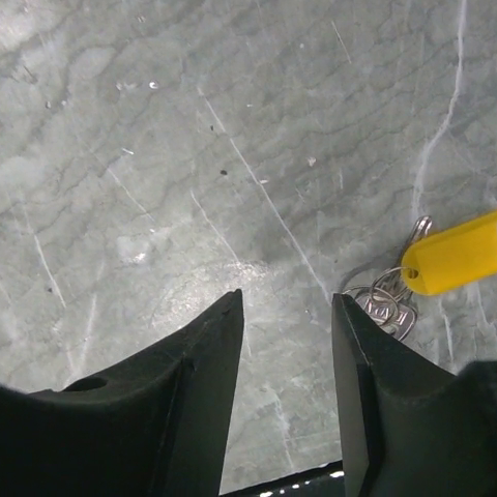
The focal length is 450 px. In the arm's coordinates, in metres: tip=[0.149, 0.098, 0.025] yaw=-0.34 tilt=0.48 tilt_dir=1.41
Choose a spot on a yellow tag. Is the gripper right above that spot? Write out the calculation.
Yellow tag: at (490, 243)
Going straight down, the gripper lands at: (295, 274)
Gap right in the picture ≈ 0.068 m
Gap up in the picture ≈ 0.015 m
Picture right, in the arm's axes = (cos(yaw), sin(yaw)) = (cos(-0.34), sin(-0.34)) = (0.943, -0.333)
Picture up, in the arm's axes = (-sin(yaw), cos(yaw)) = (0.333, 0.943)
Move = gap right × picture right + gap up × picture up = 0.068 × (0.943, -0.333) + 0.015 × (0.333, 0.943) = (0.069, -0.008) m
Target = tip + move = (0.149, 0.098) + (0.069, -0.008) = (0.218, 0.090) m
Length of the move = √(0.069² + (-0.008)²) = 0.069 m
Lined up (within 0.02 m)? 0.069 ≥ 0.02, so no
